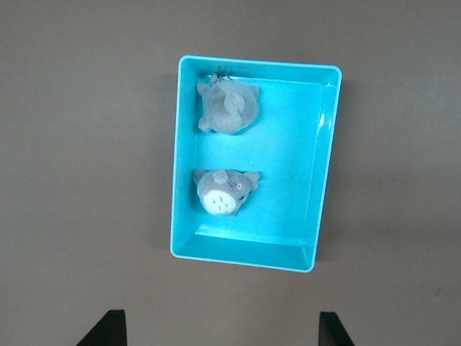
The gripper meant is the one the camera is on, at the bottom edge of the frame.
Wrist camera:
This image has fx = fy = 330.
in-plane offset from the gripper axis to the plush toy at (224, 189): left 2.1 cm, up 5.6 cm
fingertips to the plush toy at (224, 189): 40.2 cm
